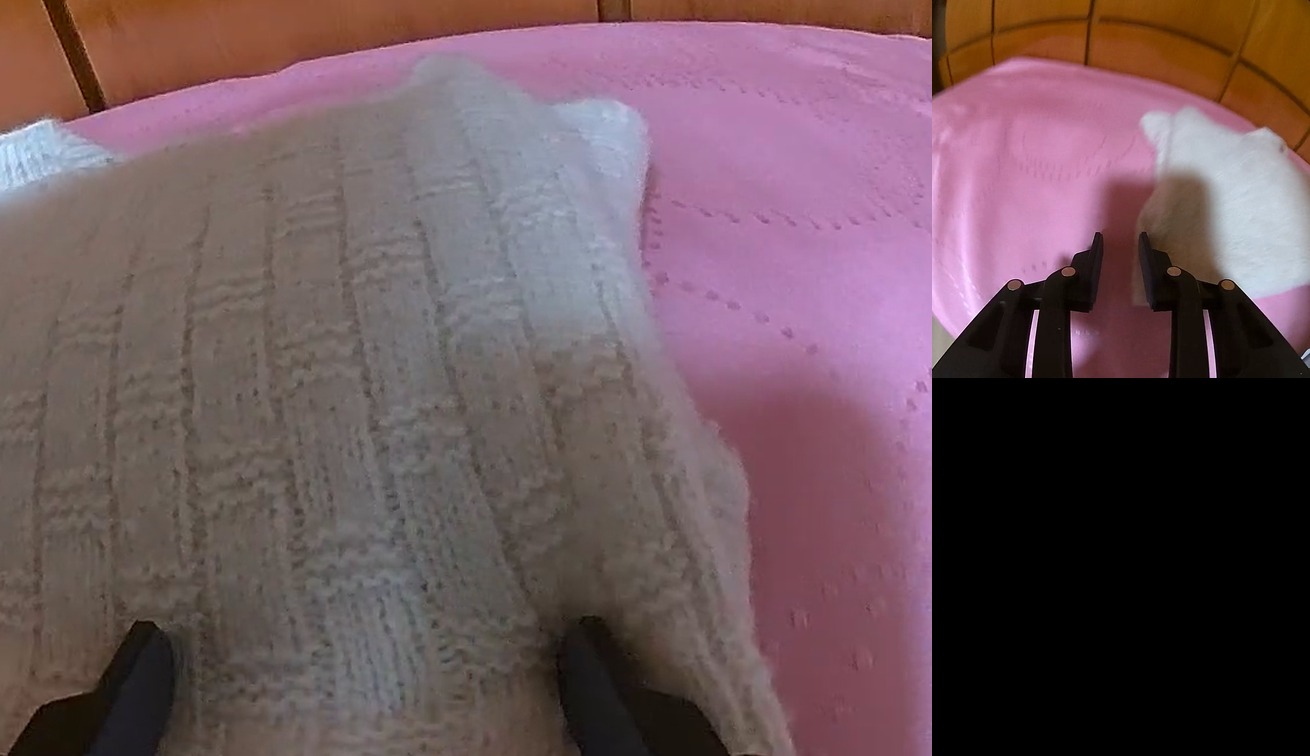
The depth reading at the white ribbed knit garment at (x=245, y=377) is 128 millimetres.
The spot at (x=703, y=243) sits 225 millimetres from the camera.
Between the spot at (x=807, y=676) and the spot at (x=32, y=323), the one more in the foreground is the spot at (x=807, y=676).
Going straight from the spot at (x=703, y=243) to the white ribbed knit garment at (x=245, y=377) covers 159 millimetres.
